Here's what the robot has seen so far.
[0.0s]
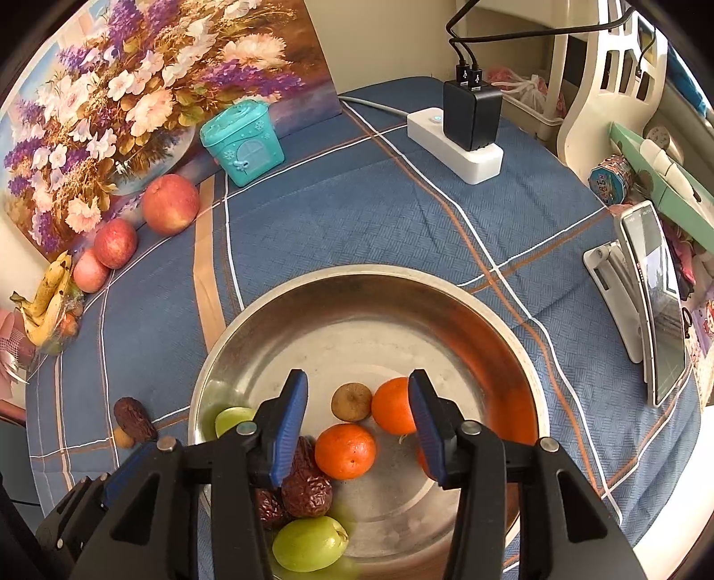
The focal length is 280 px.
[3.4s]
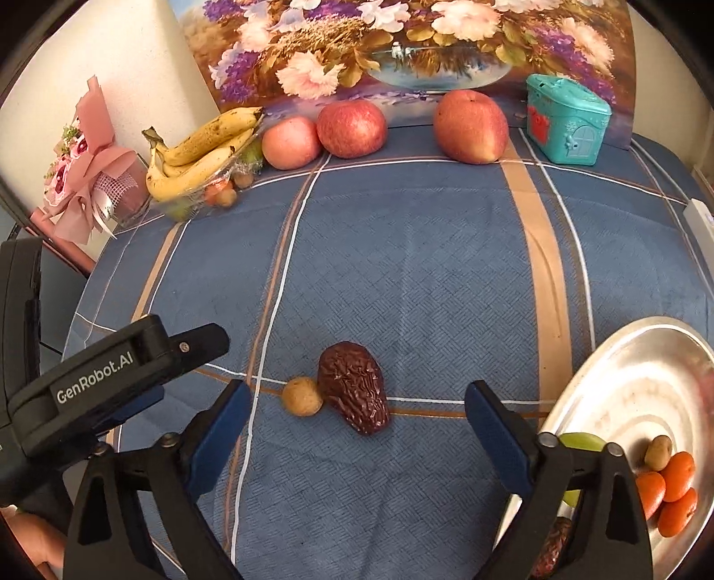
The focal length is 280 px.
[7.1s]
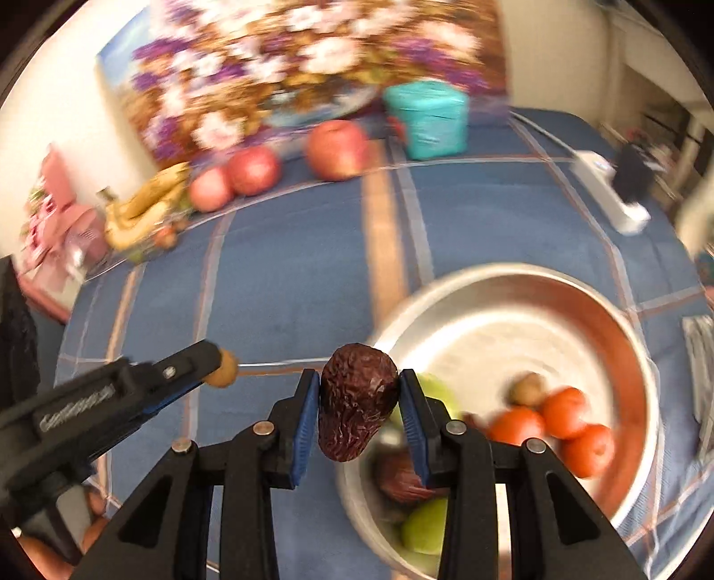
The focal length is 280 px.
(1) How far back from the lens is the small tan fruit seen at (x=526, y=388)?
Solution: 0.147 m
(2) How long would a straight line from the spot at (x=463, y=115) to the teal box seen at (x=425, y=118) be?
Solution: 0.049 m
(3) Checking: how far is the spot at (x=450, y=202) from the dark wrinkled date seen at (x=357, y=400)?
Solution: 0.218 m
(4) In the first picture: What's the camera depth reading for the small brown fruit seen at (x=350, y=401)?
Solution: 0.156 m
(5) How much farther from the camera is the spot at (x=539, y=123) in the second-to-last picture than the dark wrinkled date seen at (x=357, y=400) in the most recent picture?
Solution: 0.080 m
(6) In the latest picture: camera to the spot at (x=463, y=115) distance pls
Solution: 0.241 m
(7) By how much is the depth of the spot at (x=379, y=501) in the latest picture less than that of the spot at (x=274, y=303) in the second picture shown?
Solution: 0.072 m
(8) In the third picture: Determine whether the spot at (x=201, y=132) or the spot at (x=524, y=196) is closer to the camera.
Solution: the spot at (x=524, y=196)
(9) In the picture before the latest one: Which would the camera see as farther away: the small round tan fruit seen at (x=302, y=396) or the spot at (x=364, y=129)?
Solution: the spot at (x=364, y=129)
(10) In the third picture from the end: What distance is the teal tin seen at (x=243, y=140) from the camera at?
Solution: 0.240 m
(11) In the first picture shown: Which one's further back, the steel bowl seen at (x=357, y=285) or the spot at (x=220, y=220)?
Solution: the spot at (x=220, y=220)
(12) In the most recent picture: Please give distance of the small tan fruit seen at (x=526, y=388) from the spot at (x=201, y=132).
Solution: 0.504 m
